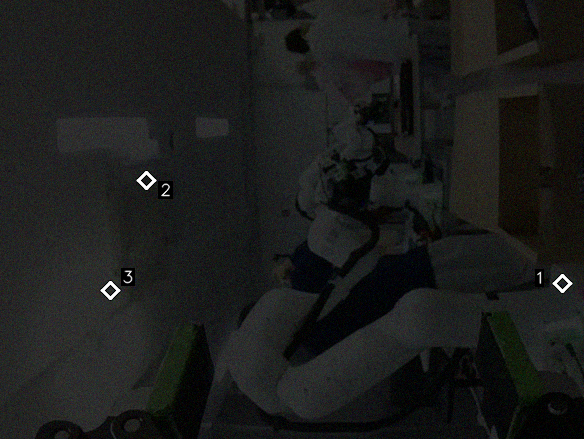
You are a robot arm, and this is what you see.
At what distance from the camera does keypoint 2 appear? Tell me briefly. In this image, the depth of keypoint 2 is roughly 3.16 m.
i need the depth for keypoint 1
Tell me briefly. Measured from the camera, keypoint 1 is 0.91 m away.
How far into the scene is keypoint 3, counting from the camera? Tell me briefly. The estimated depth of keypoint 3 from the camera is 2.68 m.
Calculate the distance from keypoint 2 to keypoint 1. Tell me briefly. The distance from keypoint 2 to keypoint 1 is 2.75 m.
